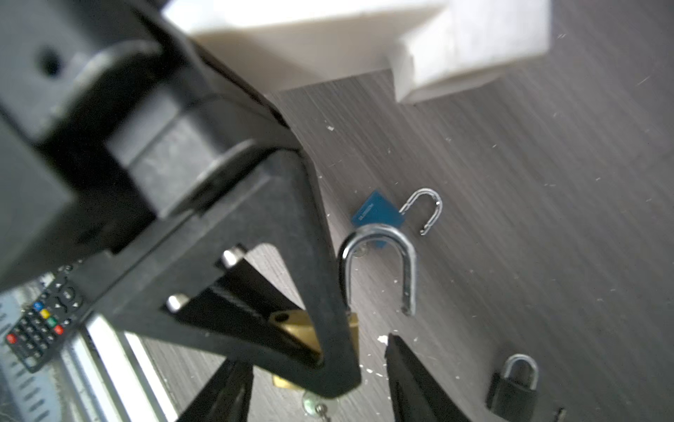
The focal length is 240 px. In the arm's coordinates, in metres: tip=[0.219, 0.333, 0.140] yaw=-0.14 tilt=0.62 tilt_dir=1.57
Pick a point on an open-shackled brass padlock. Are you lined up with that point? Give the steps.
Open-shackled brass padlock: at (293, 321)
Where the gripper would land if lowered vertically: (319, 349)
Error right in the image ~ -0.009 m
Error up in the image ~ 0.012 m
Image right, in the arm's axes = (cos(yaw), sin(yaw)) = (cos(-0.14), sin(-0.14)) = (0.990, -0.140)
Image up, in the arm's axes = (-sin(yaw), cos(yaw)) = (0.140, 0.990)
Move = error right * image right + error up * image up = -0.009 * (0.990, -0.140) + 0.012 * (0.140, 0.990) = (-0.007, 0.013) m
New position = tip + move = (0.219, 0.333) + (-0.007, 0.013) = (0.212, 0.346) m
Distance to move = sqrt((-0.007)**2 + 0.013**2) = 0.015 m
Lined up (within 0.02 m)? 0.015 < 0.02, so yes
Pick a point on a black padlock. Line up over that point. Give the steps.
Black padlock: at (511, 402)
Where the gripper would land if lowered vertically: (319, 349)
Error right in the image ~ 0.146 m
Error up in the image ~ -0.076 m
Image right, in the arm's axes = (cos(yaw), sin(yaw)) = (cos(-0.14), sin(-0.14)) = (0.990, -0.140)
Image up, in the arm's axes = (-sin(yaw), cos(yaw)) = (0.140, 0.990)
Move = error right * image right + error up * image up = 0.146 * (0.990, -0.140) + (-0.076) * (0.140, 0.990) = (0.134, -0.096) m
New position = tip + move = (0.219, 0.333) + (0.134, -0.096) = (0.353, 0.237) m
Distance to move = sqrt(0.134**2 + (-0.096)**2) = 0.165 m
Lined up before the move (within 0.02 m)? 0.165 >= 0.02, so no
